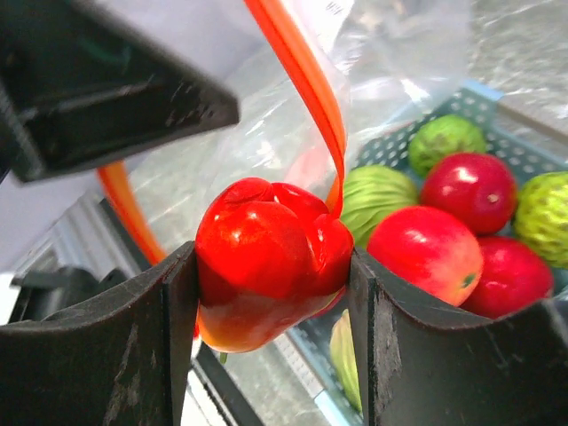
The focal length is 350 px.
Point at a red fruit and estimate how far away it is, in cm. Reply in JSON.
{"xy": [421, 243], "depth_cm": 23.1}
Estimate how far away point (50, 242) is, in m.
0.577
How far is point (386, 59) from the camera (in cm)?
50.3
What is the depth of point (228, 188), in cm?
13.6
